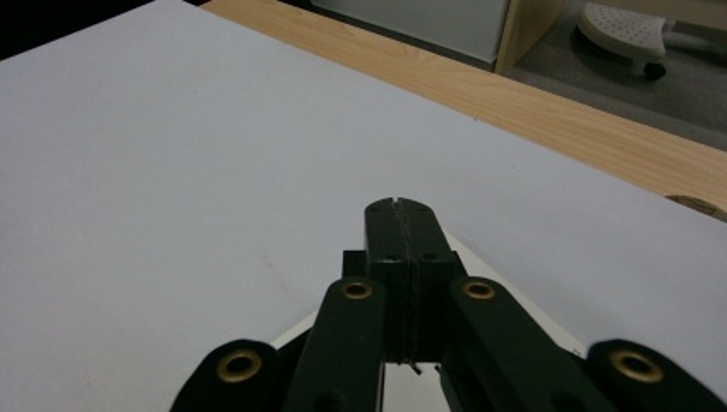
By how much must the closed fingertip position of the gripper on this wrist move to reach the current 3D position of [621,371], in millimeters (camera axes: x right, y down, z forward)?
(29, 18, -58)

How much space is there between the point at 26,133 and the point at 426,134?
0.300 metres

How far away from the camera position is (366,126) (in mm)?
268

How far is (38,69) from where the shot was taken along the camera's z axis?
0.341 meters

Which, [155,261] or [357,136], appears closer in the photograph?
[155,261]

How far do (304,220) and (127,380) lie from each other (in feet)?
0.362

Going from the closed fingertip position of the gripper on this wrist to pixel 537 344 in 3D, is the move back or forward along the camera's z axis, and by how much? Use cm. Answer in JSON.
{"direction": "back", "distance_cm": 5.5}

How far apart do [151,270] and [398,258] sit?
0.170 metres

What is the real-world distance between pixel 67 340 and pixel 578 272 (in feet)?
0.819

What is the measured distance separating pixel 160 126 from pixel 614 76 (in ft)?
5.317

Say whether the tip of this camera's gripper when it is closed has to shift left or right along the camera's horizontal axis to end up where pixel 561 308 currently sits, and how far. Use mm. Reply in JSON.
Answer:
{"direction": "right", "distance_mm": 85}

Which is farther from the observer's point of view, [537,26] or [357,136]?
[537,26]

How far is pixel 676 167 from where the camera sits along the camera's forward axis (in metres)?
0.259

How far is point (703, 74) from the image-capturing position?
4.503 feet

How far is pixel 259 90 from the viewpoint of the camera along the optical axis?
0.998 ft

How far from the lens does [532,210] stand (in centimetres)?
21.3

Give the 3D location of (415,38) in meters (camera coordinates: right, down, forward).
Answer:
(0.209, -0.659, 1.469)

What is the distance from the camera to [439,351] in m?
0.080

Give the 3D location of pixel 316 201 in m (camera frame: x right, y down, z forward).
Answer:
(-0.028, -0.002, 0.223)

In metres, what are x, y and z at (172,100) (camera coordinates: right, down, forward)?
(-0.155, -0.085, 0.301)

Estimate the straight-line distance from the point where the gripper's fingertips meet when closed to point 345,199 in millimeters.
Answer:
114

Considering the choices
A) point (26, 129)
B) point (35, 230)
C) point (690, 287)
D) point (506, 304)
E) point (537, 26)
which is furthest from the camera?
point (537, 26)

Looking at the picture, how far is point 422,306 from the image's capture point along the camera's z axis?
0.079m

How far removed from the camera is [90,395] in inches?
6.21

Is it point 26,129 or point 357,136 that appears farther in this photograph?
point 26,129

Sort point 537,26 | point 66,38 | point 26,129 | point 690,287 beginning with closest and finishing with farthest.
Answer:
point 690,287 < point 26,129 < point 66,38 < point 537,26

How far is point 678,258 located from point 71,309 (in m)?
0.308
